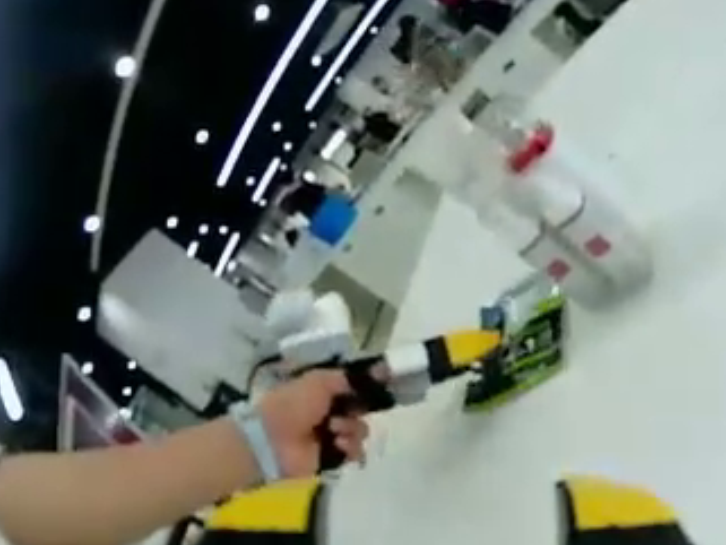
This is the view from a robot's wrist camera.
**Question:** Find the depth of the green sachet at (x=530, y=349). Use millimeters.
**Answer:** About 382 millimeters.

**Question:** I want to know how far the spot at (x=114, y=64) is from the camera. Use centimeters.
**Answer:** It's about 277.2 centimeters away.

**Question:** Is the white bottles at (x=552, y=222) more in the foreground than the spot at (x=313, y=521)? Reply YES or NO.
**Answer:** NO

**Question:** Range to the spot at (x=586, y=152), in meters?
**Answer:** The spot at (x=586, y=152) sits about 0.531 meters away.

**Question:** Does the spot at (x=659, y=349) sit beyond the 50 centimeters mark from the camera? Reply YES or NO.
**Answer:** NO

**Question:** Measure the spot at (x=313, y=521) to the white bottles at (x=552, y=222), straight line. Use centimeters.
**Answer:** Looks like 26.8 centimeters.

